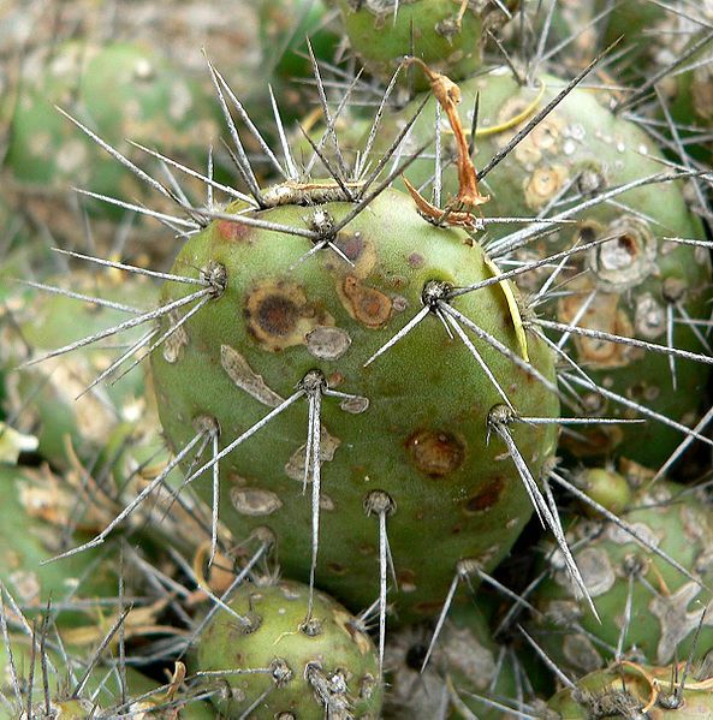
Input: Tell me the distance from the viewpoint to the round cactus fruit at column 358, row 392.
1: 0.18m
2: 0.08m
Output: 1
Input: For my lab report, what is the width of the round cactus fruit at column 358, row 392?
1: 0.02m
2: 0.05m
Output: 2
